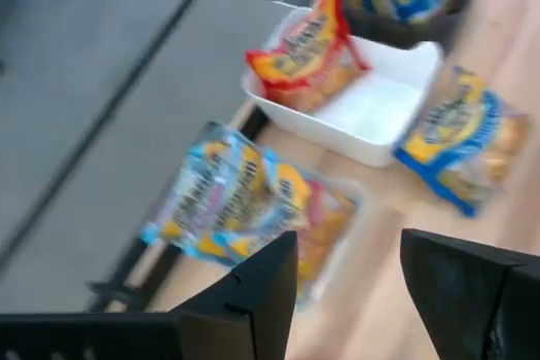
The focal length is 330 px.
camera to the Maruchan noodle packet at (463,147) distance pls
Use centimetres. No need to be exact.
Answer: 35 cm
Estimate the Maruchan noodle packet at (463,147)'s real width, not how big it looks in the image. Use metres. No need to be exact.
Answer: 0.10 m
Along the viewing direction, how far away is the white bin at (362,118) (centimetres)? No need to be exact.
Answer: 43 cm
